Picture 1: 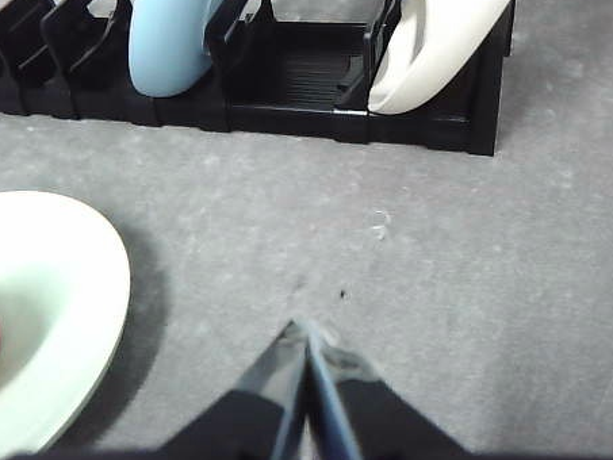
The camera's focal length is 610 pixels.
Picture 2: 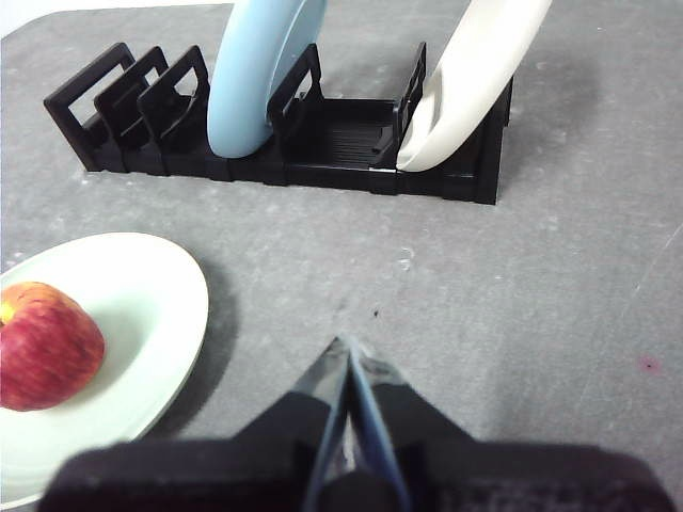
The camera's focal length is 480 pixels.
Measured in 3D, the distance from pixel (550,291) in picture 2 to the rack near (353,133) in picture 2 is 23.7 cm.
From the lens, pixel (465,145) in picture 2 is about 35.4 cm away.
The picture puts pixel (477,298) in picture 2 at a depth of 31.4 cm.
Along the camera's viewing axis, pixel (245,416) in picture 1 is 8.9 cm out.
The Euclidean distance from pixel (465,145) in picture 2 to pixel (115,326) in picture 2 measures 28.3 cm.
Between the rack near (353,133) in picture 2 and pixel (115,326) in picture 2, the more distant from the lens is the rack near (353,133) in picture 2.
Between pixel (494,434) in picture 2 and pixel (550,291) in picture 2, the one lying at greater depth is pixel (550,291) in picture 2.
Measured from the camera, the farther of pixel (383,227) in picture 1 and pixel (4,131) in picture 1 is pixel (4,131) in picture 1.
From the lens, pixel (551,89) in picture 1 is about 39.9 cm away.
